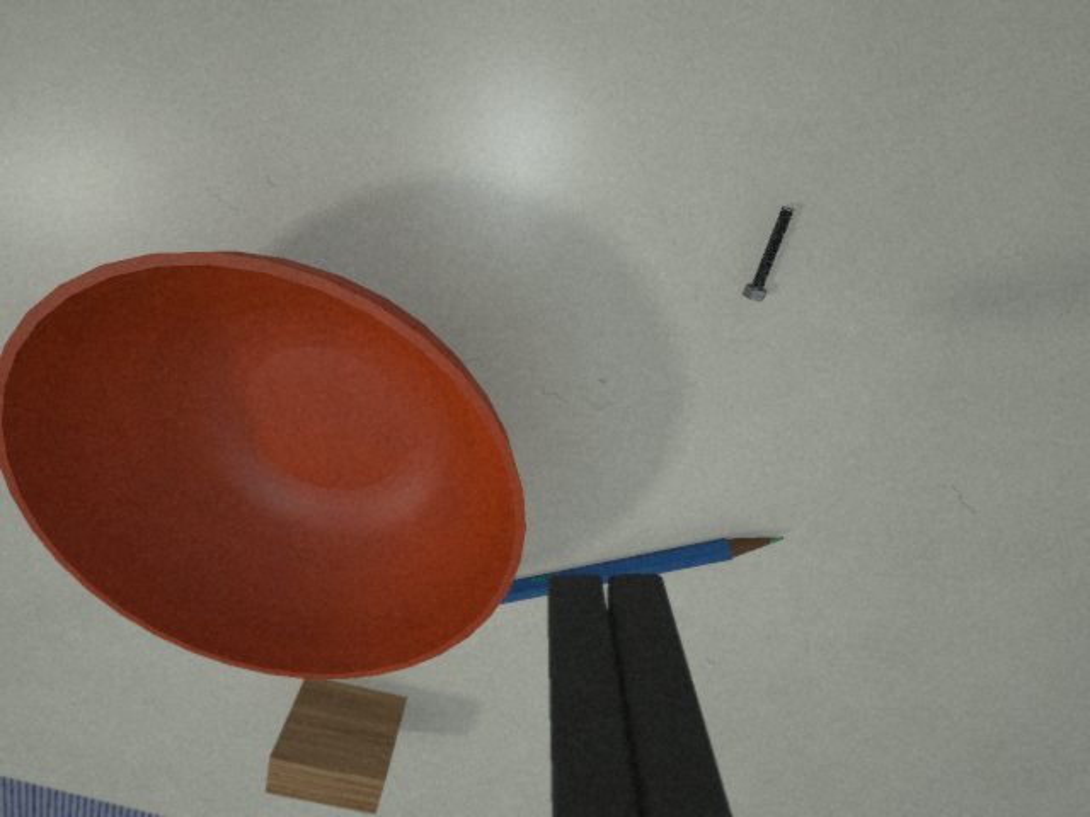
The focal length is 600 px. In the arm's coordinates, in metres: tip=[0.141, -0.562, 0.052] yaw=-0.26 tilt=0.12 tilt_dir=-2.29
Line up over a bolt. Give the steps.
Bolt: pixel (768, 257)
Spot straight below the gripper: (588, 341)
Error right in the picture ≈ 0.053 m
Error up in the picture ≈ 0.030 m
Picture right, in the arm's axes = (cos(yaw), sin(yaw)) = (cos(-0.26), sin(-0.26)) = (0.966, -0.257)
Picture up, in the arm's axes = (-sin(yaw), cos(yaw)) = (0.257, 0.966)
Move = error right × picture right + error up × picture up = 0.053 × (0.966, -0.257) + 0.030 × (0.257, 0.966) = (0.059, 0.015) m
Target = tip + move = (0.141, -0.562) + (0.059, 0.015) = (0.200, -0.547) m
Distance to move = √(0.059² + 0.015²) = 0.061 m
Lined up before the move (within 0.02 m)? 0.061 ≥ 0.02, so no
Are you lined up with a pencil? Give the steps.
Pencil: pixel (646, 564)
Spot straight below the gripper: (588, 341)
Error right in the picture ≈ 0.024 m
Error up in the picture ≈ -0.091 m
Picture right, in the arm's axes = (cos(yaw), sin(yaw)) = (cos(-0.26), sin(-0.26)) = (0.966, -0.257)
Picture up, in the arm's axes = (-sin(yaw), cos(yaw)) = (0.257, 0.966)
Move = error right × picture right + error up × picture up = 0.024 × (0.966, -0.257) + (-0.091) × (0.257, 0.966) = (0.000, -0.094) m
Target = tip + move = (0.141, -0.562) + (0.000, -0.094) = (0.141, -0.656) m
Distance to move = √(0.000² + (-0.094)²) = 0.094 m
Lined up (within 0.02 m)? 0.094 ≥ 0.02, so no
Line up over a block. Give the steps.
Block: pixel (336, 746)
Spot straight below the gripper: (588, 341)
Error right in the picture ≈ -0.109 m
Error up in the picture ≈ -0.182 m
Picture right, in the arm's axes = (cos(yaw), sin(yaw)) = (cos(-0.26), sin(-0.26)) = (0.966, -0.257)
Picture up, in the arm's axes = (-sin(yaw), cos(yaw)) = (0.257, 0.966)
Move = error right × picture right + error up × picture up = -0.109 × (0.966, -0.257) + (-0.182) × (0.257, 0.966) = (-0.152, -0.148) m
Target = tip + move = (0.141, -0.562) + (-0.152, -0.148) = (-0.011, -0.710) m
Distance to move = √((-0.152)² + (-0.148)²) = 0.212 m
Lined up before the move (within 0.02 m)? 0.212 ≥ 0.02, so no
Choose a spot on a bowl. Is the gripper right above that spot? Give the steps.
Bowl: pixel (261, 463)
Spot straight below the gripper: (588, 341)
Error right in the picture ≈ -0.121 m
Error up in the picture ≈ -0.048 m
Picture right, in the arm's axes = (cos(yaw), sin(yaw)) = (cos(-0.26), sin(-0.26)) = (0.966, -0.257)
Picture up, in the arm's axes = (-sin(yaw), cos(yaw)) = (0.257, 0.966)
Move = error right × picture right + error up × picture up = -0.121 × (0.966, -0.257) + (-0.048) × (0.257, 0.966) = (-0.129, -0.015) m
Target = tip + move = (0.141, -0.562) + (-0.129, -0.015) = (0.012, -0.577) m
Distance to move = √((-0.129)² + (-0.015)²) = 0.130 m
Lined up (within 0.02 m)? 0.130 ≥ 0.02, so no
